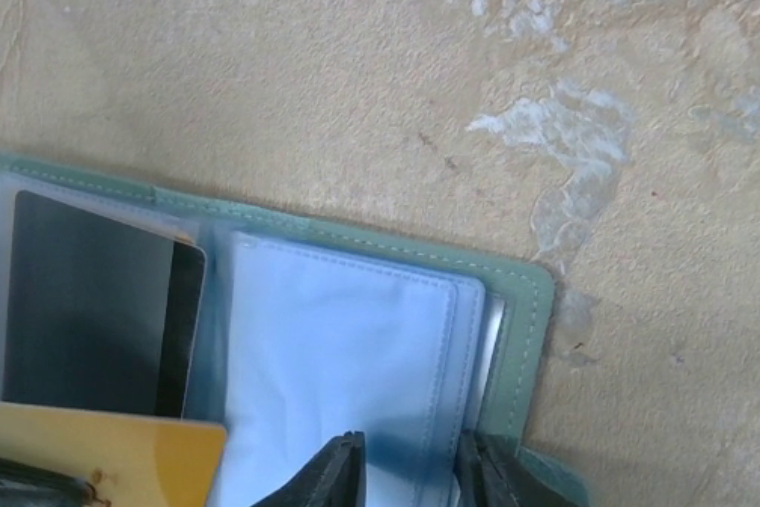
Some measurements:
(1) Is the small grey-green card holder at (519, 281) to the gripper's left or to its right?
Solution: Right, as far as I can tell.
(2) Please estimate how far the small grey-green card holder lies ahead of the gripper tips along its pointing axis.
Solution: Roughly 2.8 centimeters ahead of the tips.
